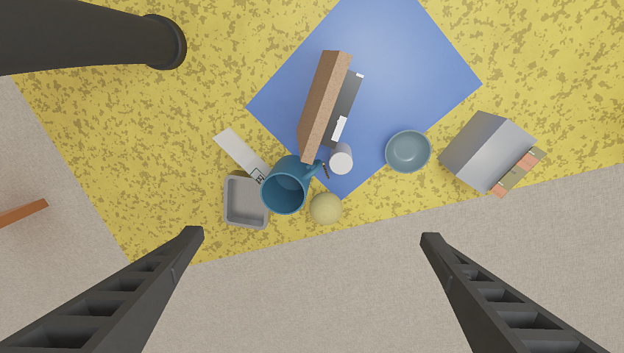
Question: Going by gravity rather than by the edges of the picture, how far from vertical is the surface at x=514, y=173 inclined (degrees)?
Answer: About 58°

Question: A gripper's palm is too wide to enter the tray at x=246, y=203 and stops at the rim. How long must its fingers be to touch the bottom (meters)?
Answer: About 0.023 metres

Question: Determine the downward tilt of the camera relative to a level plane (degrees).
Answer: About 69°

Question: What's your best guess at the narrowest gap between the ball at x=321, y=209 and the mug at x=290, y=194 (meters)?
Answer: About 0.020 metres

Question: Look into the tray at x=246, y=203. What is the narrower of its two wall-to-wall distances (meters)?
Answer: About 0.079 metres

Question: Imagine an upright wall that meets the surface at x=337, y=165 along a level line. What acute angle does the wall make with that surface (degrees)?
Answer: About 90°

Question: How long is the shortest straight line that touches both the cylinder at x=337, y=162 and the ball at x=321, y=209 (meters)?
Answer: About 0.057 metres

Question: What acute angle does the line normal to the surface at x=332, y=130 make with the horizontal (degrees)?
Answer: About 90°

